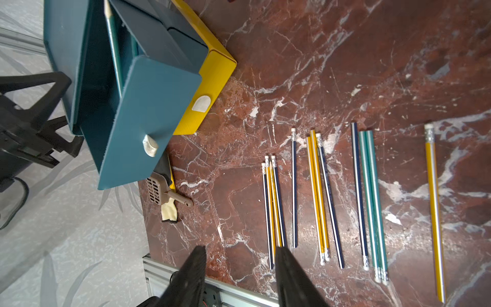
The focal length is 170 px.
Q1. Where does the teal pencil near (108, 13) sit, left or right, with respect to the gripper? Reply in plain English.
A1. The answer is left.

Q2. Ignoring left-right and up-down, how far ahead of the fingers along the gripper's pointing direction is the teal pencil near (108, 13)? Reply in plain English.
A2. Close to 144mm.

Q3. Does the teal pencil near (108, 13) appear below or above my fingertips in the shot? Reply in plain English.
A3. The teal pencil near (108, 13) appears above the fingertips in the shot.

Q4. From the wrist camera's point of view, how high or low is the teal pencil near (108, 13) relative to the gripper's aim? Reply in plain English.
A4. I'd say 128mm up.

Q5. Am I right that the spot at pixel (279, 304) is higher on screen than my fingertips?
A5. No.

